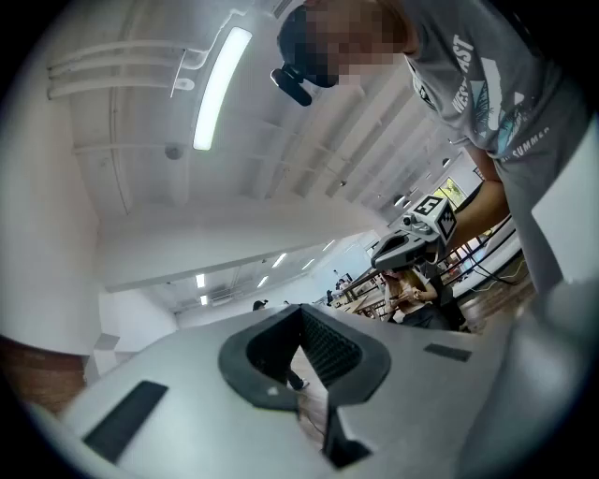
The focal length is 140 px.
Is the spot at (312, 115) more distant from the camera than 0.88 m? Answer yes or no.
yes

Need depth of the spot at (228, 157) from the camera. Use a full sentence.
The camera sees the spot at (228, 157) at a depth of 1.89 m.

whats closer to the camera the spot at (278, 206) or the spot at (234, 232)
Use a full sentence.
Of the spot at (278, 206) and the spot at (234, 232), nearest the camera position is the spot at (234, 232).

Estimate depth: the spot at (197, 193). Use a full sentence.
The distance from the camera to the spot at (197, 193) is 1.98 m.

Judging from the image, how far is the spot at (197, 193) from the spot at (278, 206)? Use a full sentence.
As the crow flies, the spot at (197, 193) to the spot at (278, 206) is 1.61 m.

The spot at (179, 305) is how far from the camera? Use a full sentence.
The spot at (179, 305) lies at roughly 4.19 m from the camera.

Give me the range from the camera to the spot at (245, 189). Use a full sentence.
The estimated depth of the spot at (245, 189) from the camera is 2.53 m.

The spot at (245, 189) and the spot at (228, 157): distance? Use a full sentence.
From the spot at (245, 189) to the spot at (228, 157) it is 0.72 m.

